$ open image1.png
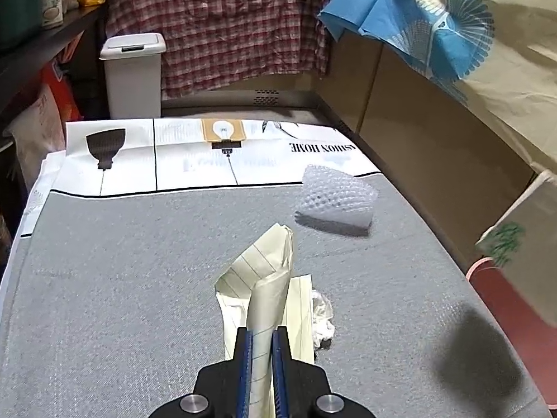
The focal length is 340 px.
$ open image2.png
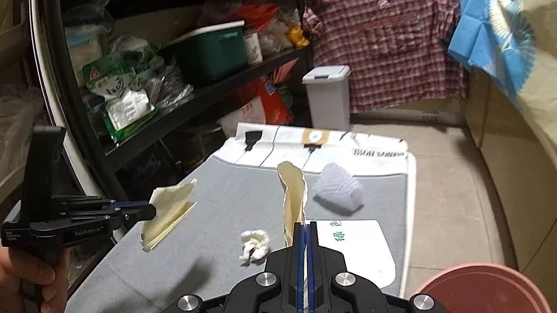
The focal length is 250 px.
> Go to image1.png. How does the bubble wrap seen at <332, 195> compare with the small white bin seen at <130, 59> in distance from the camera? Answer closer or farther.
Closer.
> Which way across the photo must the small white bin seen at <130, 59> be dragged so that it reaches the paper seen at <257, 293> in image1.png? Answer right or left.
Right.
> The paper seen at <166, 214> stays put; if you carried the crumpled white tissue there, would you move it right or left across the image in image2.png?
Left.
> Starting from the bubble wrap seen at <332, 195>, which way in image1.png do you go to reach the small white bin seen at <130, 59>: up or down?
Up.
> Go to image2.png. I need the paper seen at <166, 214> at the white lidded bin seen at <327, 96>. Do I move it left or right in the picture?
Right.
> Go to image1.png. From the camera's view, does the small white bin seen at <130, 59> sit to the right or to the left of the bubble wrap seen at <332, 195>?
Left.
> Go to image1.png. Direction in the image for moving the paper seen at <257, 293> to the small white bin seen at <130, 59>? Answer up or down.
Up.
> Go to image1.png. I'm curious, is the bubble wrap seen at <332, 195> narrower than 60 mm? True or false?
False.
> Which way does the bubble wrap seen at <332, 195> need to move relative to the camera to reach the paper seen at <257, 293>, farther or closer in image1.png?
Closer.
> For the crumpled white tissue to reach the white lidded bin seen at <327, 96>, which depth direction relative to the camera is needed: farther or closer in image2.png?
Farther.
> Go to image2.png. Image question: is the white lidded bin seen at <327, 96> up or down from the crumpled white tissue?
Up.
